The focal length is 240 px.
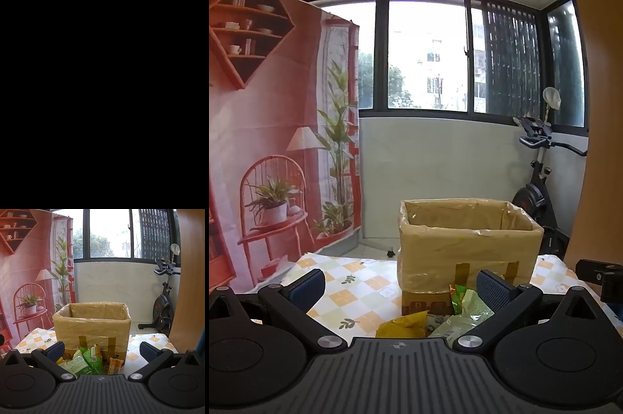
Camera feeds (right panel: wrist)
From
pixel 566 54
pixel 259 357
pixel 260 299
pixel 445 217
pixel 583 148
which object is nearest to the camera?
pixel 259 357

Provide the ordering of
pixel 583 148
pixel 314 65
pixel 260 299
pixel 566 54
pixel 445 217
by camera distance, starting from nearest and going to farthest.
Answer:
pixel 260 299, pixel 445 217, pixel 314 65, pixel 583 148, pixel 566 54

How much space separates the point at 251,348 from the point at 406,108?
6.196 ft

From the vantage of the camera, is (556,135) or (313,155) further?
(556,135)

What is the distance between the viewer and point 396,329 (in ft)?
1.186

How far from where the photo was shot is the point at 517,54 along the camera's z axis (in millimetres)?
1634

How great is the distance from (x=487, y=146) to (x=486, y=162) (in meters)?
0.126

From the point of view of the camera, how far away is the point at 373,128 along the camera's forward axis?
1.660 meters

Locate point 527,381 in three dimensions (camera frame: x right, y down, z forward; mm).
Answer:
(27, 40, 40)

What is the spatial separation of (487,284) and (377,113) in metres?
1.808

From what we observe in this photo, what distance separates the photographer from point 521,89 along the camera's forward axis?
1.731m

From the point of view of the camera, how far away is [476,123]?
166.8 cm

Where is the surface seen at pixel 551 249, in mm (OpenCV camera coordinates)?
(777, 235, 1172)

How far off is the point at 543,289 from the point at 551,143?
111.7 cm

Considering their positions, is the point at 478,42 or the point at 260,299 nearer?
the point at 260,299

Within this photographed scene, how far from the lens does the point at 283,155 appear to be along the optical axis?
0.981 metres

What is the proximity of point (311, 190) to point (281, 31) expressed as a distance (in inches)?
34.42

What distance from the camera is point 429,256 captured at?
16.75 inches

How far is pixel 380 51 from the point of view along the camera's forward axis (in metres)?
1.594

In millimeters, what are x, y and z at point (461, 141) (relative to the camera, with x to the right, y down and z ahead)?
(344, -491, 1705)

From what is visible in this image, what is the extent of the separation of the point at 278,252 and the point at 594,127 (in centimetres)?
142.1

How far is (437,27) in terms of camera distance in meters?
1.549

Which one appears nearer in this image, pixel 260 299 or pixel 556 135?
pixel 260 299
